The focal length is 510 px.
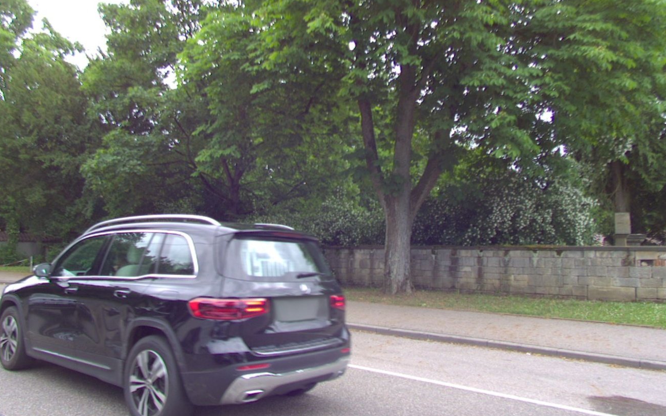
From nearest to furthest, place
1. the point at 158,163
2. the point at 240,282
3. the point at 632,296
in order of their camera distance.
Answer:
the point at 240,282 → the point at 632,296 → the point at 158,163

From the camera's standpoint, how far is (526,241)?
46.3 ft

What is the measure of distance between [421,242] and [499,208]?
319cm

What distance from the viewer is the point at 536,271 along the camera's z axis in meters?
13.6

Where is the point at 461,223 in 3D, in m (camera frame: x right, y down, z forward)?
(3.90, 0.48, 15.95)

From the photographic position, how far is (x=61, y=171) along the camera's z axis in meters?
22.6

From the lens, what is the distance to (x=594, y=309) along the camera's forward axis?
11.2 m

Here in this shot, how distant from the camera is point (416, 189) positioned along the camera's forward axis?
1459 centimetres

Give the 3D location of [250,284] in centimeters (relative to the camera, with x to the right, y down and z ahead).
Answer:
(-77, 69, 464)

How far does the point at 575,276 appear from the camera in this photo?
13.1 metres

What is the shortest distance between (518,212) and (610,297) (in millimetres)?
2995

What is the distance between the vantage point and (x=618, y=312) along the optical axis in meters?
10.8

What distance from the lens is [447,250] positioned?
14903 millimetres

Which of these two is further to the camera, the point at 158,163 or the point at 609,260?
the point at 158,163

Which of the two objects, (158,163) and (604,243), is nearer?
(604,243)

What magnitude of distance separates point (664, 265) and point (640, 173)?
36.5 feet

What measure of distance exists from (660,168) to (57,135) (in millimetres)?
25486

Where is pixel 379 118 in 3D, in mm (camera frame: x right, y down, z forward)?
(1379, -2649, 15747)

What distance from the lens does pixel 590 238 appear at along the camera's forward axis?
1476 centimetres

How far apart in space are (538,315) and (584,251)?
135 inches

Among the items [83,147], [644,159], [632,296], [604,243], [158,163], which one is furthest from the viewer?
[83,147]

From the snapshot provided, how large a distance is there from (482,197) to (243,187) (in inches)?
470

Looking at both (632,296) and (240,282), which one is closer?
(240,282)
